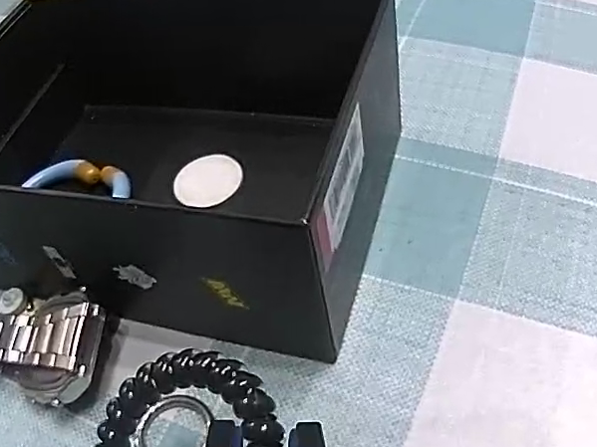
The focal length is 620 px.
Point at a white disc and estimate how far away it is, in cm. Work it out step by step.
Pixel: (211, 178)
Opposite edges: (174, 194), (241, 167)
Apparent size = √((241 − 174)² + (194 − 167)²) = 72 px
Actual size ≈ 3.0 cm
Distance from the camera = focal length × actual size / apparent size = 620 × 3.0 / 72 = 25.8 cm
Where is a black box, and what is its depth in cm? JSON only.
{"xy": [267, 75], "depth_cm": 25.3}
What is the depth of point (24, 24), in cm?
25.2
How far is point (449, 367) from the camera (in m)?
0.193
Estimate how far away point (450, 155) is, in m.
0.244
